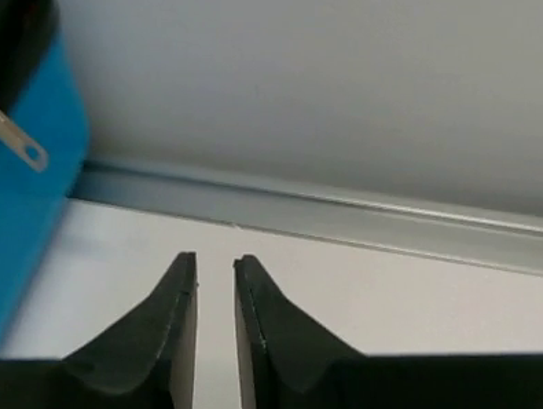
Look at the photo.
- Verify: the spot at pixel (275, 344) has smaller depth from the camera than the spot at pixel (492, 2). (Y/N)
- Y
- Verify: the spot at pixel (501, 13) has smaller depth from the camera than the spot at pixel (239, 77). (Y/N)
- Y
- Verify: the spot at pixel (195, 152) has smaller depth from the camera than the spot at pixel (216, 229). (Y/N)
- N
